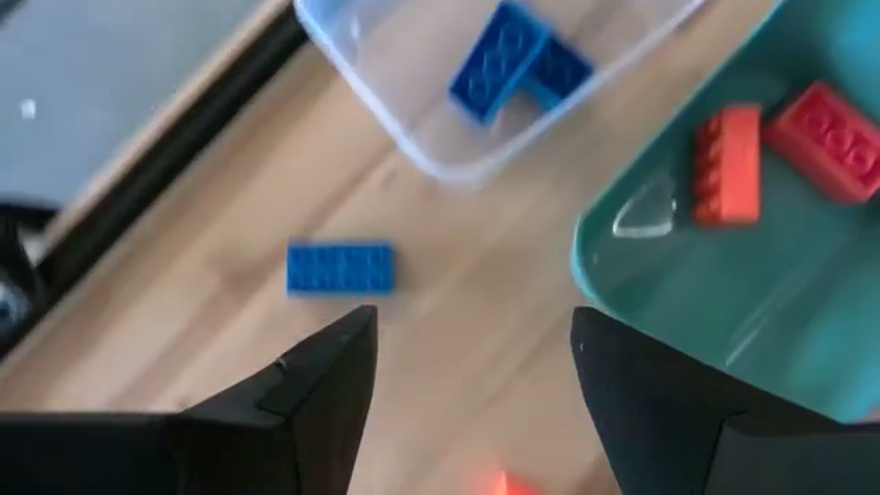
the blue block seen at [334, 268], width
Measure in meters. Digits only. 0.032
What's the distance to the orange block seen at [729, 136] from the camera position, in meters? Digits only. 0.246
Quick question, how long is the blue block seen at [334, 268], in meters? Digits only. 0.065
What's your best estimate of how long the orange block seen at [729, 136] is, in meters? Digits only. 0.066
From the camera, how far is the teal bin, in meters? Digits only. 0.266
In this picture, how far from the camera is the blue block seen at [334, 268], in meters? Digits only. 0.271
